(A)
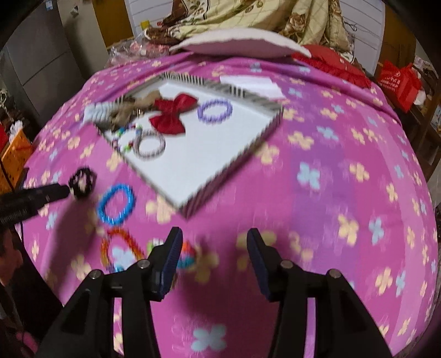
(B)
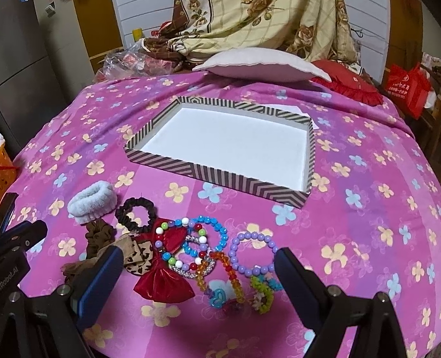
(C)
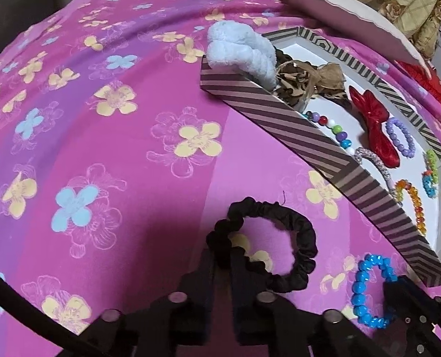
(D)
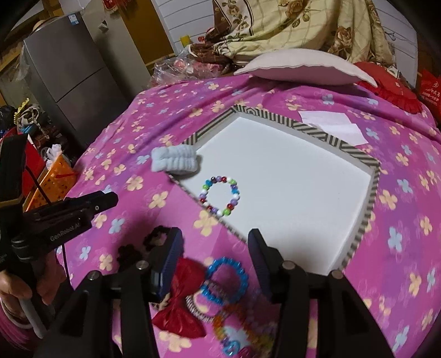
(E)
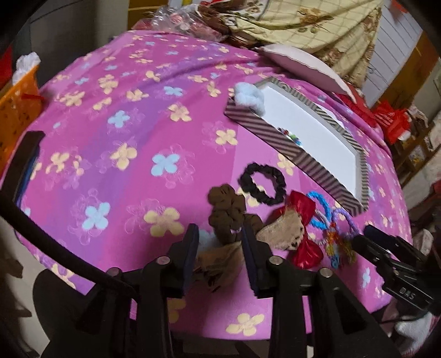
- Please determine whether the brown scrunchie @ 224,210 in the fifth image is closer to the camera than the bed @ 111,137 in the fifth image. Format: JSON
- {"estimate": true}
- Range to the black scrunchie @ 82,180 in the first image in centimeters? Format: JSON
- {"estimate_cm": 24.2}
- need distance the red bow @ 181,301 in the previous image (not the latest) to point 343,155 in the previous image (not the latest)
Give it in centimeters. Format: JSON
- {"estimate_cm": 33.5}
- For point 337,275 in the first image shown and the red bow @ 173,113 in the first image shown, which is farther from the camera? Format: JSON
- {"estimate": "red bow @ 173,113 in the first image shown"}
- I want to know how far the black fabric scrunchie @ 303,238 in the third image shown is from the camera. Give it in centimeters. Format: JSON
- {"estimate_cm": 12.4}
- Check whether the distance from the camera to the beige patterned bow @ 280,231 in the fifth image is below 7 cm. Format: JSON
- {"estimate": false}
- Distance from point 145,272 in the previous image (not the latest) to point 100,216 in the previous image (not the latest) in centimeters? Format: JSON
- {"estimate_cm": 33.6}
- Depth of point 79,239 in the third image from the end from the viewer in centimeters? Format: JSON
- {"estimate_cm": 11.7}
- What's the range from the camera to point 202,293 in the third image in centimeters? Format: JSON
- {"estimate_cm": 7.8}
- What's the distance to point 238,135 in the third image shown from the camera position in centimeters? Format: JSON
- {"estimate_cm": 17.6}
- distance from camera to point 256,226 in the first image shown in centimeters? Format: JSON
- {"estimate_cm": 18.0}
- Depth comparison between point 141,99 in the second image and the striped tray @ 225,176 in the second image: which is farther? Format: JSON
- {"estimate": "point 141,99 in the second image"}
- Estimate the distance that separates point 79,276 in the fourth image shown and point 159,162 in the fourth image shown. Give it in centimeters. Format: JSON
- {"estimate_cm": 30.8}
